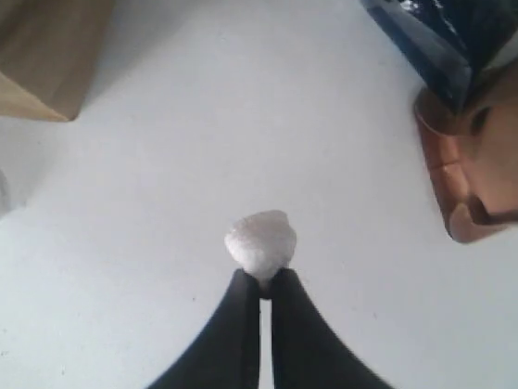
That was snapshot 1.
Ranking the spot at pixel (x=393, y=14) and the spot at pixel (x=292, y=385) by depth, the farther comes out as the spot at pixel (x=393, y=14).
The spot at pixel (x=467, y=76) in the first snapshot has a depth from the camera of 20.5 centimetres.
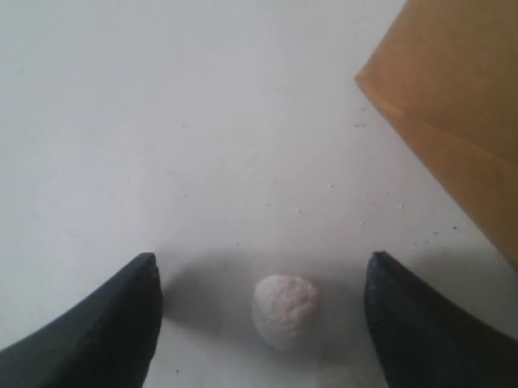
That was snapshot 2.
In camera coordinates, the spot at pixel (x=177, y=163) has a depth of 13.2 centimetres.
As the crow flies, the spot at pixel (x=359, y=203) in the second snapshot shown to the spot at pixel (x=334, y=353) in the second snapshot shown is 5.1 centimetres.
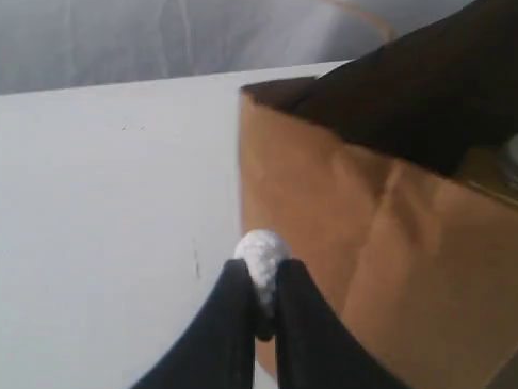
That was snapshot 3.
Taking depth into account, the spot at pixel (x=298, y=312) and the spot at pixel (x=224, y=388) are 2.4 centimetres apart.
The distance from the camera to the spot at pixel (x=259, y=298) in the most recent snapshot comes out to 10.2 centimetres.
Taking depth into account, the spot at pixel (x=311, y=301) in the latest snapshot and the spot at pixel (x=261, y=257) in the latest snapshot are 2.3 centimetres apart.
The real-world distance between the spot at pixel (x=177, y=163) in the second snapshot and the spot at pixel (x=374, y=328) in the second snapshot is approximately 7.9 centimetres.
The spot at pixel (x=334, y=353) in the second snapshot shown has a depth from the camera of 13.2 centimetres.
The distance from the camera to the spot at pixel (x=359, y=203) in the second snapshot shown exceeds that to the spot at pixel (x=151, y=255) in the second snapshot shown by 2.2 centimetres.
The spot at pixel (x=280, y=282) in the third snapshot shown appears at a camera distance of 10.5 centimetres.
